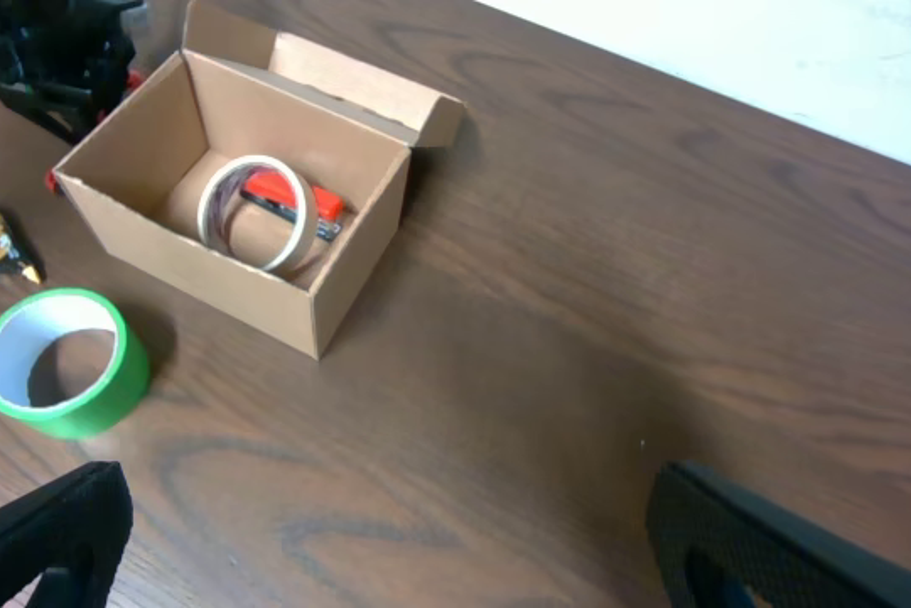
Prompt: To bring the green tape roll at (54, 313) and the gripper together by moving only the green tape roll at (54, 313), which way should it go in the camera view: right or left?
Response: right

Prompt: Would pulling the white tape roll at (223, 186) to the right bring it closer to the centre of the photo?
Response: yes

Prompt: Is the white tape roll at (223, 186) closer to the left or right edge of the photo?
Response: left

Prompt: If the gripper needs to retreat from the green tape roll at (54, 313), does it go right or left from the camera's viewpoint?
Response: right

